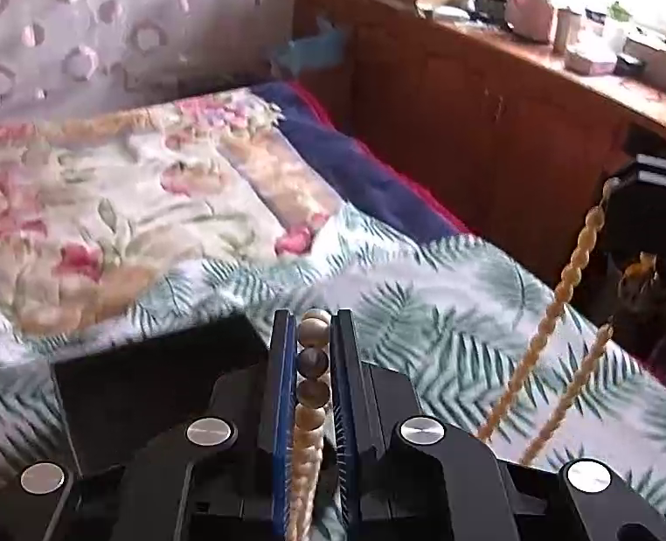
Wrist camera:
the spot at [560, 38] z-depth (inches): 56.9
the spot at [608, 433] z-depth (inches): 14.1
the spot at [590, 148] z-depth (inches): 50.0
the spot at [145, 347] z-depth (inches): 12.3
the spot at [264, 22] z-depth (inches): 81.9
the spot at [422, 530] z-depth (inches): 2.8
